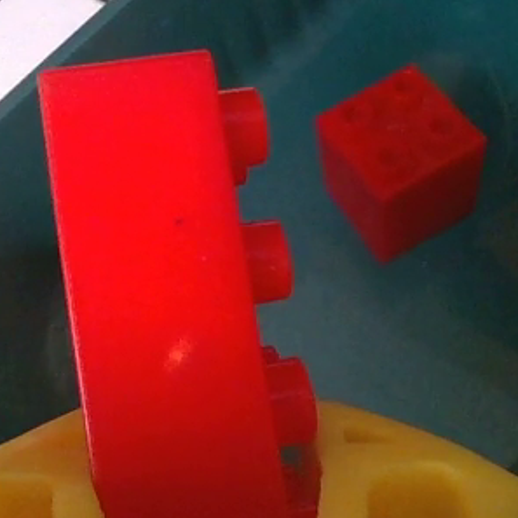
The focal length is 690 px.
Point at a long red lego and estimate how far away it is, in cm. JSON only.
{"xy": [163, 325], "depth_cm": 7.0}
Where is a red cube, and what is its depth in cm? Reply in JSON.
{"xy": [400, 157], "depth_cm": 17.5}
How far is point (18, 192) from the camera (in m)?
0.19
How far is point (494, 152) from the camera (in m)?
0.21
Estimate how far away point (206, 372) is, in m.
0.07
